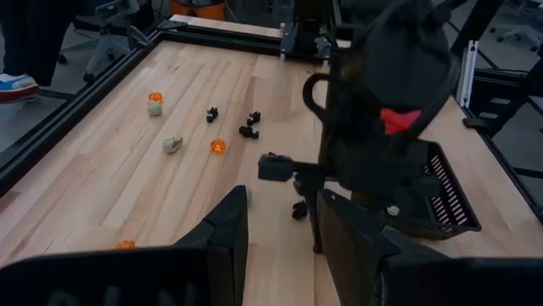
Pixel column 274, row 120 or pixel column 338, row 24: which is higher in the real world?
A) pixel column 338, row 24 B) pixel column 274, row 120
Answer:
A
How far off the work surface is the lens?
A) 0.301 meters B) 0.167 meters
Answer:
A
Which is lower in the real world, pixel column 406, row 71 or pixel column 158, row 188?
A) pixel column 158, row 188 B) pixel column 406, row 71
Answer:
A
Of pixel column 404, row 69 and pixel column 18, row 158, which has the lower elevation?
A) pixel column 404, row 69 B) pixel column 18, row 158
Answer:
B
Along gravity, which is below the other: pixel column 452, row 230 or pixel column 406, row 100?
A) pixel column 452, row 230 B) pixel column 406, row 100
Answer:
A
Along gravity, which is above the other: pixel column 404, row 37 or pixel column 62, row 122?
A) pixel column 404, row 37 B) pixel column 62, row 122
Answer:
A
